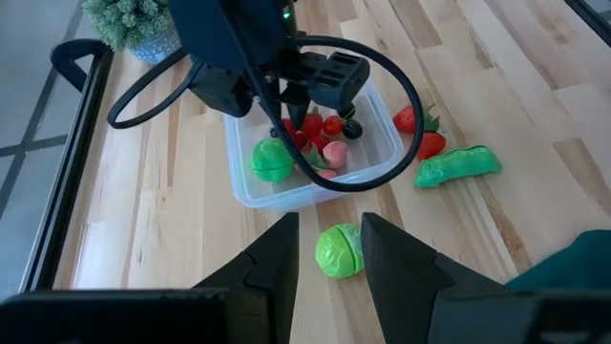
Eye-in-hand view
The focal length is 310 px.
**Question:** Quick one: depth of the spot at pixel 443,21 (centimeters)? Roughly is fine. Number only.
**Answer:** 48

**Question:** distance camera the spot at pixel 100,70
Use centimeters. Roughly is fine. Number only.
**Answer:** 53

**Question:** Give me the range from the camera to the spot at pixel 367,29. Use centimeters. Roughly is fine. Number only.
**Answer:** 49

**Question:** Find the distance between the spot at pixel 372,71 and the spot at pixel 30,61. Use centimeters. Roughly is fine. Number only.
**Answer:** 284

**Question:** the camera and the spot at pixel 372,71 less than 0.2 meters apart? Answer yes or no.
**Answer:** No

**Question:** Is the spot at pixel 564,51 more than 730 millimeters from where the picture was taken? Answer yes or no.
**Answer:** No

